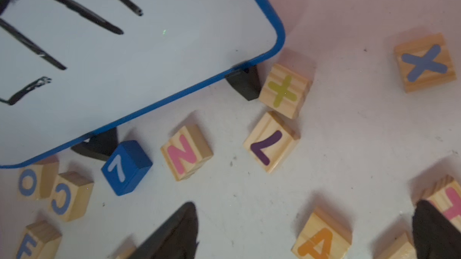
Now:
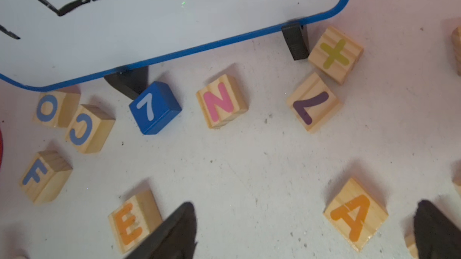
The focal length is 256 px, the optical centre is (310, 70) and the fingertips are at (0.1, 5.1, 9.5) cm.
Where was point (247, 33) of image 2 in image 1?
[197, 84]
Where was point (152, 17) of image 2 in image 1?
[100, 88]
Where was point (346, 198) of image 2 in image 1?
[310, 233]
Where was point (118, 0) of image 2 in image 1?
[60, 82]
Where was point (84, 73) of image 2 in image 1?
[52, 146]
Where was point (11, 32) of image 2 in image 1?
out of view
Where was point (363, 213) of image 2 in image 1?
[327, 246]
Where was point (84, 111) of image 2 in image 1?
[61, 181]
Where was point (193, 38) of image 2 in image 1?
[145, 97]
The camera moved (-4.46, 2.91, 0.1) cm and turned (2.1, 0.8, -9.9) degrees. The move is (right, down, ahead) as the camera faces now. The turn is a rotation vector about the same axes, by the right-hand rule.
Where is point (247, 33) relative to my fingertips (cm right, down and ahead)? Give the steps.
Same point in image 1: (197, 84)
Lens distortion: small
Without the rotation = (197, 84) rotated by (-2.1, -0.8, 9.9) degrees = (191, 73)
Parallax in x = 191 − 247 = -56 px
Pixels from centre = 191 − 310 = -119 px
Depth = (focal length × move right − pixels from centre × move ahead) ÷ parallax = (256 × (-4.46) − (-119) × 0.1) ÷ (-56) = (-1141.76 − (-11.9)) ÷ (-56) = -1129.86 ÷ (-56) = 20.2 cm
Right of the camera ≈ -5.0 cm
Down from the camera ≈ -2.7 cm
Offset = (right, down, depth) − fingertips = (-5.0, -2.7, 20.2) − (0.1, 5.1, 9.5) = (-5.1, -7.8, 10.7) cm
Between the fingers? no
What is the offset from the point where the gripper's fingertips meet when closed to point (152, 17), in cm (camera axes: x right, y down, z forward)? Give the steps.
Same point in image 1: (100, 88)
Lens distortion: small
Without the rotation = (100, 88) rotated by (-2.1, -0.8, 9.9) degrees = (93, 60)
Parallax in x = 93 − 152 = -59 px
Pixels from centre = 93 − 310 = -217 px
Depth = (focal length × move right − pixels from centre × move ahead) ÷ parallax = (256 × (-4.46) − (-217) × 0.1) ÷ (-59) = (-1141.76 − (-21.7)) ÷ (-59) = -1120.06 ÷ (-59) = 19.0 cm
Right of the camera ≈ -11.7 cm
Down from the camera ≈ -3.7 cm
Offset = (right, down, depth) − fingertips = (-11.7, -3.7, 19.0) − (0.1, 5.1, 9.5) = (-11.8, -8.8, 9.5) cm
Between the fingers? no
